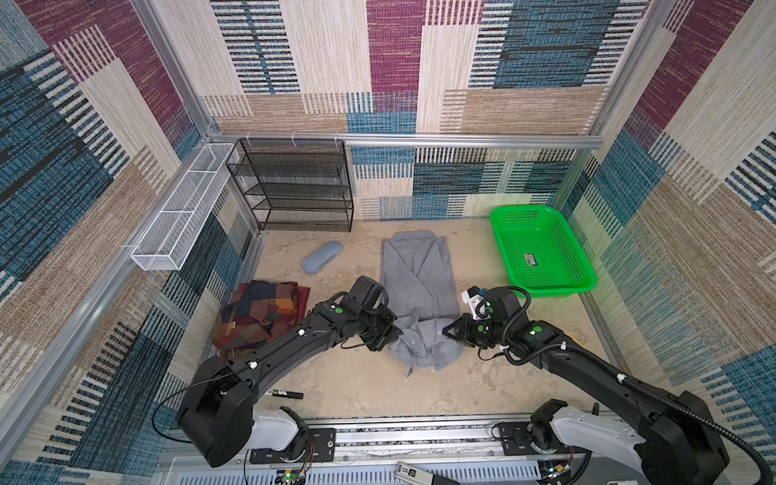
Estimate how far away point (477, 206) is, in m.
1.237
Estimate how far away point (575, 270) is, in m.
1.018
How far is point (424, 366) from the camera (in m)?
0.807
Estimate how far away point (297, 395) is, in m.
0.827
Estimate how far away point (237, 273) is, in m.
1.137
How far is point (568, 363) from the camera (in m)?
0.533
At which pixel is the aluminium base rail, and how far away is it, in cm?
(458, 449), 74.5 cm
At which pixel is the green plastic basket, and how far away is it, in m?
(540, 257), 1.105 m
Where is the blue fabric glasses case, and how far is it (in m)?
(329, 251), 1.115 m
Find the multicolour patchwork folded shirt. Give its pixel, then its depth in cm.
(235, 317), 91.9 cm
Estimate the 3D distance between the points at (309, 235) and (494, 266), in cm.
70.5
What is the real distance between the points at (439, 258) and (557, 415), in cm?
57.8
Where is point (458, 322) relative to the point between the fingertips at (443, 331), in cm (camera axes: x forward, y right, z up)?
-4.2, 3.0, 3.4
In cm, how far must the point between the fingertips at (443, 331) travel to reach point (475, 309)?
11.5
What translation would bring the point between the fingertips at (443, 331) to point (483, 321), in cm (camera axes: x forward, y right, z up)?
-9.0, 7.8, 4.7
